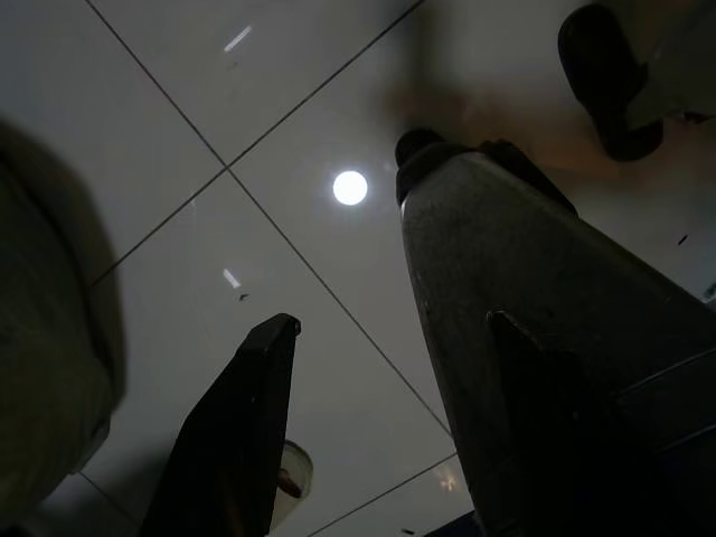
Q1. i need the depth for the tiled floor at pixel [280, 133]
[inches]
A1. The camera is separated from the tiled floor at pixel [280, 133] by 23.8 in.

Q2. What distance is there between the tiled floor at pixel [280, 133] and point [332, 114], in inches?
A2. The actual distance between the tiled floor at pixel [280, 133] and point [332, 114] is close to 3.0 in.

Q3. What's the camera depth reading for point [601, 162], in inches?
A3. Seen from the camera, point [601, 162] lies at a depth of 23.4 in.

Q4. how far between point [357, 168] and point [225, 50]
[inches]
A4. The actual distance between point [357, 168] and point [225, 50] is close to 9.0 in.

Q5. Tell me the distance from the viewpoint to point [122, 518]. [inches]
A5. Point [122, 518] sits 32.7 in from the camera.

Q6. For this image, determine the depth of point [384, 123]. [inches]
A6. The camera depth at point [384, 123] is 23.4 in.

